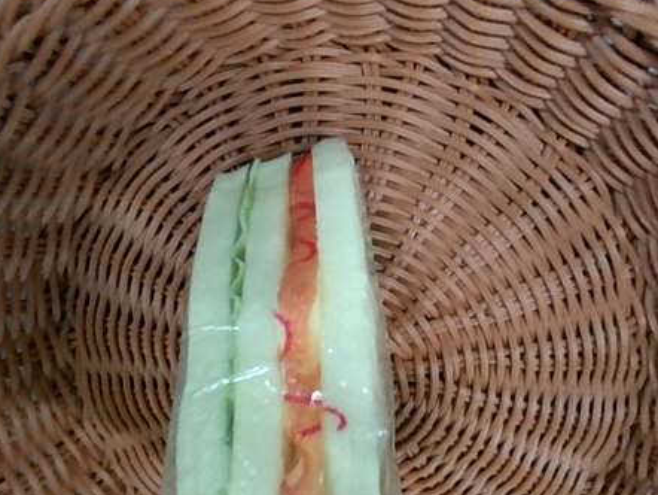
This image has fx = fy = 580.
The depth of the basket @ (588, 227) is 7.6 inches.
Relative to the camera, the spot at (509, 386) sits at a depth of 8.0 inches.
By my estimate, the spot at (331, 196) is 6.6 inches from the camera.
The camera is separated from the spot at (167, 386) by 8.8 inches.
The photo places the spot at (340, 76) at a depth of 7.7 inches.
